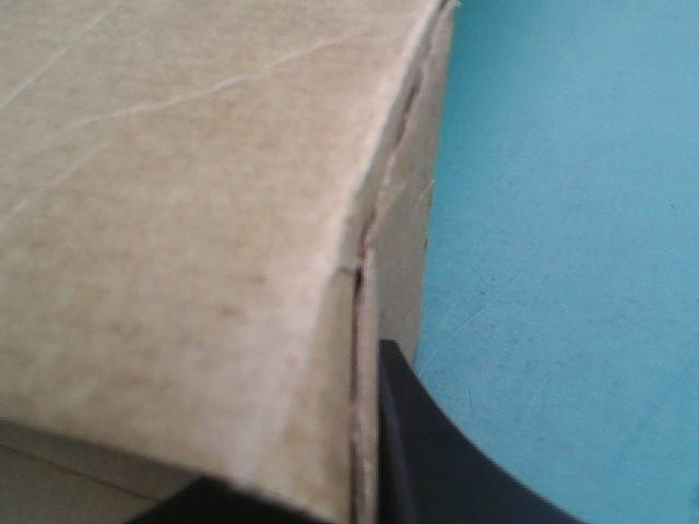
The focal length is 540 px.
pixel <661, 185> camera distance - 30.1cm
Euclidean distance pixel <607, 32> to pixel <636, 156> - 10.7cm
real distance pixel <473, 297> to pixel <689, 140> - 16.7cm
